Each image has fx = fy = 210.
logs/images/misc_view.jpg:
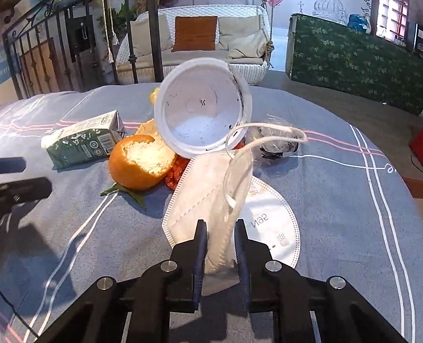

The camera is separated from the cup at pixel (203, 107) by 17.4 centimetres.
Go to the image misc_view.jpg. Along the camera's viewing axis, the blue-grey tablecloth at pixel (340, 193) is 19.8 centimetres out.
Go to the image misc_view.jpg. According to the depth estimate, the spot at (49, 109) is 45.0 centimetres from the camera.
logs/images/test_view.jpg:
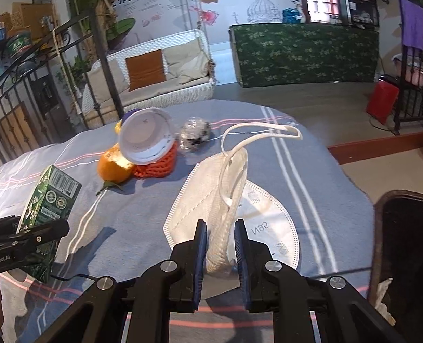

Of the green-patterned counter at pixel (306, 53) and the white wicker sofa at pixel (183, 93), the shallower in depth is the white wicker sofa.
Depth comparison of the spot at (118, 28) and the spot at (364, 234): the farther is the spot at (118, 28).
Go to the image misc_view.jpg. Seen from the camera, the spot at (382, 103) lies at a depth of 166.0 centimetres.
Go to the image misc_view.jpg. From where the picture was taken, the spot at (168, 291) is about 6.4 centimetres away.
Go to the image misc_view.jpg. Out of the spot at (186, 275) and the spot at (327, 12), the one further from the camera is the spot at (327, 12).
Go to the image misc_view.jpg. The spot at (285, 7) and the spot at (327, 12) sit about 49.3 centimetres from each other.
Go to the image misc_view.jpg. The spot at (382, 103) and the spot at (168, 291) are 259.4 centimetres apart.
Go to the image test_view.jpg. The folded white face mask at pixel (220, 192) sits 12.9 centimetres from the camera.
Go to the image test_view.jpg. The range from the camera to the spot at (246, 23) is 205.1 centimetres.
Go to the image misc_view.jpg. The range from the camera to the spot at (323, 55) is 161.6 centimetres.
